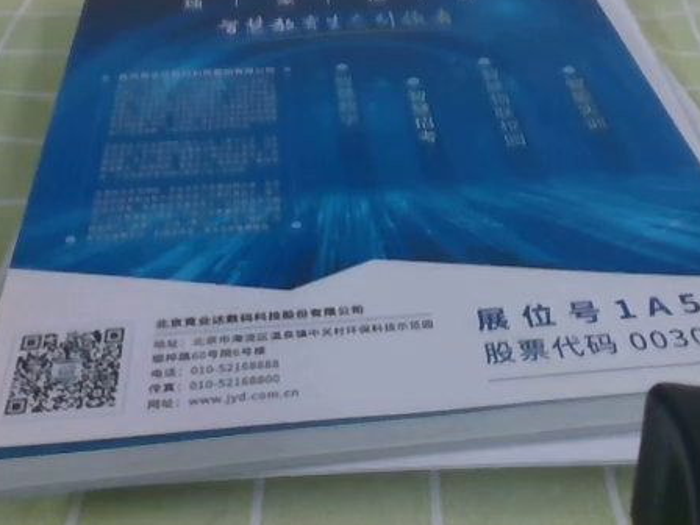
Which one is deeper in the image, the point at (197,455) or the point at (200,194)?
point at (200,194)
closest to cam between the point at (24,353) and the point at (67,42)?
point at (24,353)
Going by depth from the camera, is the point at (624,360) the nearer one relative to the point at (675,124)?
yes
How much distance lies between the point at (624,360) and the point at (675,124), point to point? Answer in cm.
11.3
